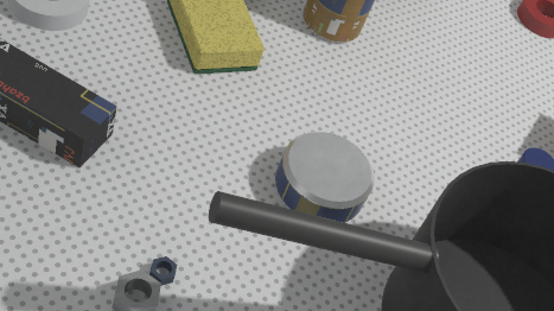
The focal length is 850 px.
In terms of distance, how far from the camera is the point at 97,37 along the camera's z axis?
822 mm

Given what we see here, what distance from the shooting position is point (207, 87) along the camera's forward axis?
81.9cm

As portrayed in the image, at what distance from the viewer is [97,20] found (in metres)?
0.84

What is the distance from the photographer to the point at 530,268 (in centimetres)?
77.7

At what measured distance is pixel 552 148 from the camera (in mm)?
894

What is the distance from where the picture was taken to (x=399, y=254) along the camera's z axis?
0.60m

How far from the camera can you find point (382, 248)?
1.967 ft

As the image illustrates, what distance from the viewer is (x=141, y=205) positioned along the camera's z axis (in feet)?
2.35

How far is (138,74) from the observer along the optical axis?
0.81 metres
